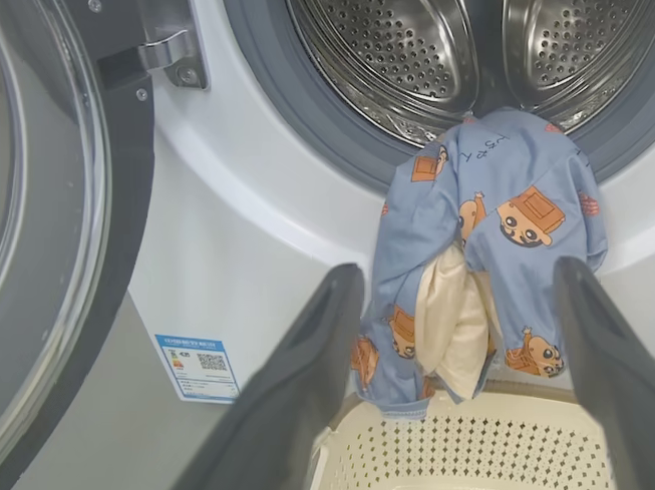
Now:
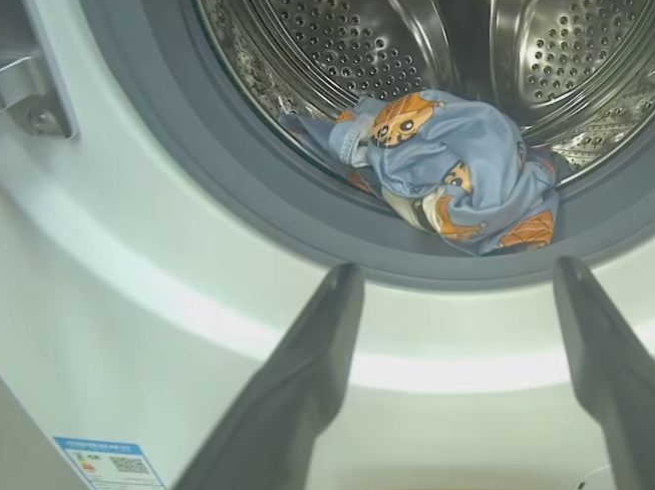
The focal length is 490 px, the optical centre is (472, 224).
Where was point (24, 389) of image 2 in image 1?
[140, 290]
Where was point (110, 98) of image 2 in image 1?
[235, 61]
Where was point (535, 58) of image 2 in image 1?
[541, 46]
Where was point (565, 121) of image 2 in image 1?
[567, 101]
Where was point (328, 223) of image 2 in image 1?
[379, 158]
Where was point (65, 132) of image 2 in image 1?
[202, 85]
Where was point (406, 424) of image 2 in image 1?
hidden
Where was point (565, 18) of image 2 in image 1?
[567, 12]
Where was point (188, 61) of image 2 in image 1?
[285, 37]
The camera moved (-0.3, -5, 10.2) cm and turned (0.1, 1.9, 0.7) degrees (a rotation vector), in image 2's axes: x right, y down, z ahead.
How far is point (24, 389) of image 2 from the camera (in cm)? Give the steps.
In image 1: (140, 290)
Lens distortion: too large to triangulate
Depth ~ 33.0 cm
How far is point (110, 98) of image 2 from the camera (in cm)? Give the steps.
In image 1: (235, 61)
Lens distortion: too large to triangulate
Depth ~ 23.0 cm
